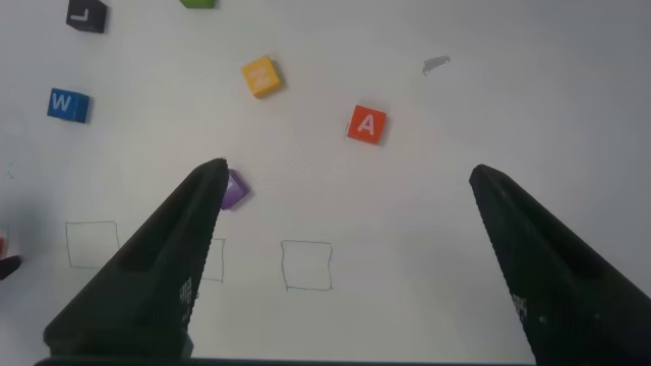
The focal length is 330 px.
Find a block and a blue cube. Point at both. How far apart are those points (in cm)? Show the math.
Block: at (260, 75), depth: about 31.6 cm
Blue cube: at (68, 102), depth: about 33.1 cm
Offset in the image plane: about 20.0 cm
Depth offset = 33.1 - 31.6 = 1.5 cm
Distance = sqrt(offset in the image plane^2 + depth offset^2) = sqrt(20.0^2 + 1.5^2) = 20.1 cm
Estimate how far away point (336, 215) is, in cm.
32.7
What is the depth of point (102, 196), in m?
0.345
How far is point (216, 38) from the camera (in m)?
0.336
